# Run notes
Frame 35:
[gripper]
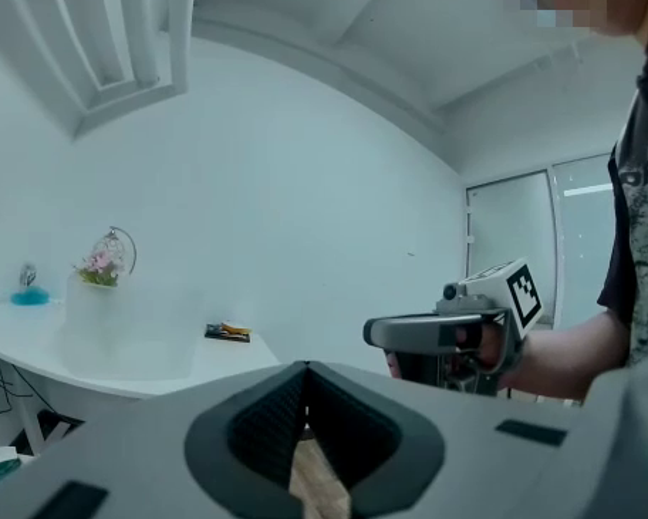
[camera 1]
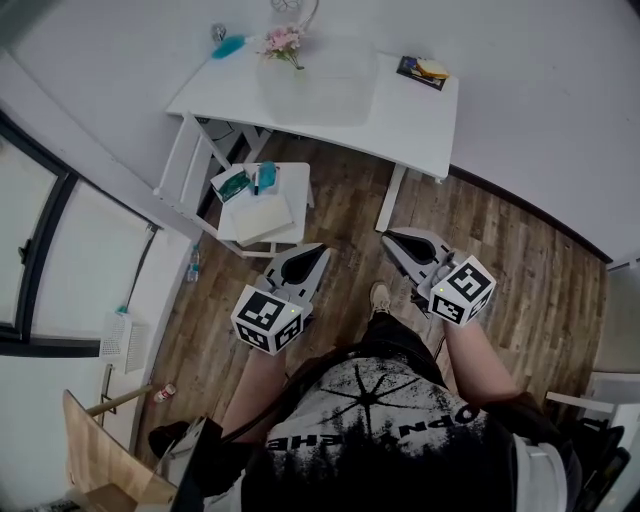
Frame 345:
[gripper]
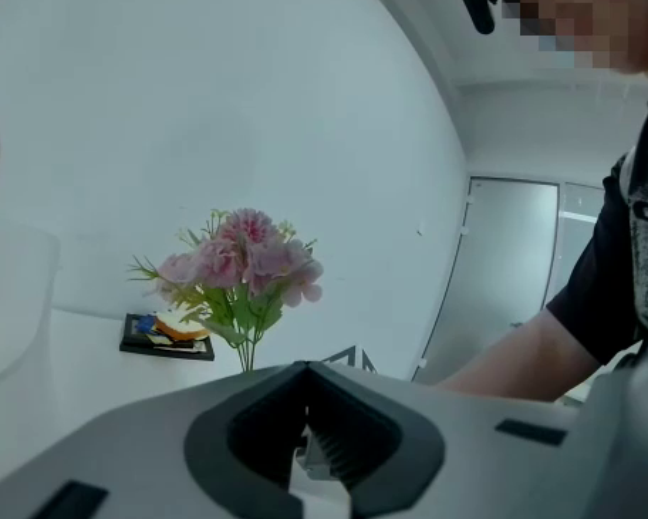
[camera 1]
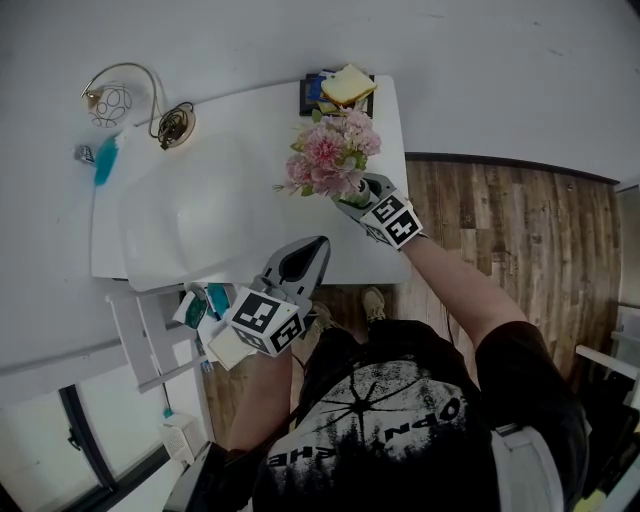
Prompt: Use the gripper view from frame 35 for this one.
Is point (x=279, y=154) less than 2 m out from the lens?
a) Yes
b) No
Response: a

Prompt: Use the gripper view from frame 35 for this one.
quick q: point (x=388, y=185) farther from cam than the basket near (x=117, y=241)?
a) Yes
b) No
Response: a

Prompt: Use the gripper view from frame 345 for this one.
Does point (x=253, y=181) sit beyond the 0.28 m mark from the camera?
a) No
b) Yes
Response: b

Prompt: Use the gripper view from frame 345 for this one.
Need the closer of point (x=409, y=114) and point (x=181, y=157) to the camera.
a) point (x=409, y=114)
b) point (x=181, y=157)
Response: b

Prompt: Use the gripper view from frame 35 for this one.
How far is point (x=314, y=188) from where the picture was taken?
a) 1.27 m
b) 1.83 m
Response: a

